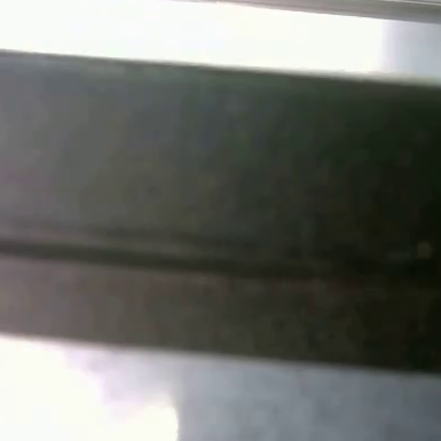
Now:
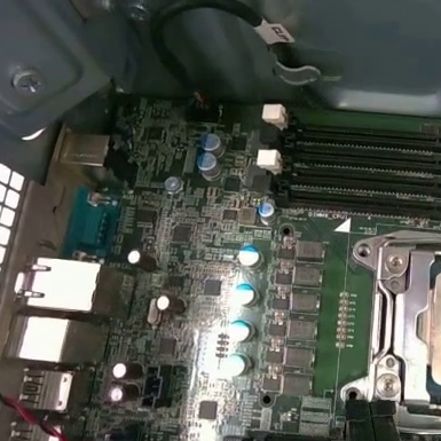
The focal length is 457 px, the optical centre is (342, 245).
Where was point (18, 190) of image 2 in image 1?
out of view
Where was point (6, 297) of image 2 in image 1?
out of view
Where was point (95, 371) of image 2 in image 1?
out of view
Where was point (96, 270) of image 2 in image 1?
out of view
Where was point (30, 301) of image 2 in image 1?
out of view
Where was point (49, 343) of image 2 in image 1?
out of view
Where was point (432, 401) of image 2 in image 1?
out of view
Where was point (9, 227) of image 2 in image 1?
out of view
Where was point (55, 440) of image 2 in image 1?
out of view
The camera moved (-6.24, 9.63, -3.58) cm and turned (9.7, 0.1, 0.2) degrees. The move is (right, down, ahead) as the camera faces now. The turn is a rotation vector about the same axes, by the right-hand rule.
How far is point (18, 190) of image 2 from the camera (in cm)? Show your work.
In image 1: out of view, so can't triangulate
Depth ≈ 14.9 cm
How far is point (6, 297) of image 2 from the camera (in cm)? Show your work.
In image 1: out of view, so can't triangulate
Depth ≈ 14.5 cm
